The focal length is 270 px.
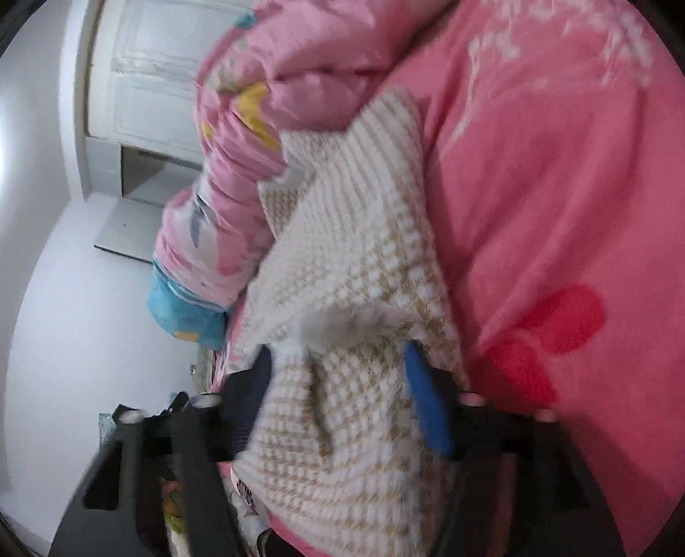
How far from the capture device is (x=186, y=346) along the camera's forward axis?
7.303 feet

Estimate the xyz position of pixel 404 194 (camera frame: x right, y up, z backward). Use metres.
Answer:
(0.036, 0.048, -0.150)

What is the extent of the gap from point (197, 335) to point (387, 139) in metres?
0.976

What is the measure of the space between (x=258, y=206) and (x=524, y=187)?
439mm

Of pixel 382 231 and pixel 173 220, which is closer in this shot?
pixel 382 231

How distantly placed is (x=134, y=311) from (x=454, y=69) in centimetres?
286.4

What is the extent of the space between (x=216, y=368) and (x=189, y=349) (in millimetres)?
1521

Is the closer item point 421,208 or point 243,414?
point 243,414

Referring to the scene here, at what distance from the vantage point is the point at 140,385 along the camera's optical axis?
5.869 ft

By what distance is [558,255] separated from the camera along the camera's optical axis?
9.1cm

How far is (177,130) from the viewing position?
5.957ft

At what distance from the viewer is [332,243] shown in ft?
0.697

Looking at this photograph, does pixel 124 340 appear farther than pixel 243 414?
Yes

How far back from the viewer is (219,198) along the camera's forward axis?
45.7 centimetres

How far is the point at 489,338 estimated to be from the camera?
0.110 meters

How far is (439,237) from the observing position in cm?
14.7

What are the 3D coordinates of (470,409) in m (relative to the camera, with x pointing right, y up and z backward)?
(0.040, -0.040, -0.070)

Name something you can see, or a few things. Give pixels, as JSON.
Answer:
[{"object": "white panelled door", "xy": [151, 74]}]
